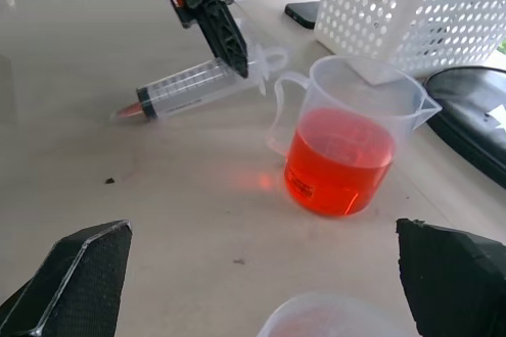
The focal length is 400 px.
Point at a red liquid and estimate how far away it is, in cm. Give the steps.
Position in the image: (340, 156)
Endpoints: (291, 146), (381, 180)
Size in pixels = √((381 − 291)² + (180 − 146)²) = 96 px
Actual size ≈ 7.6 cm
Depth = focal length × actual size ÷ size in pixels = 400 × 7.6 ÷ 96 = 31.7 cm
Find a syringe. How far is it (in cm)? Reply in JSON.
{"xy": [209, 82], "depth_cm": 38.3}
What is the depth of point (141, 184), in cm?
33.6
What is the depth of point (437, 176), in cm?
39.2
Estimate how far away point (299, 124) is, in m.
0.32
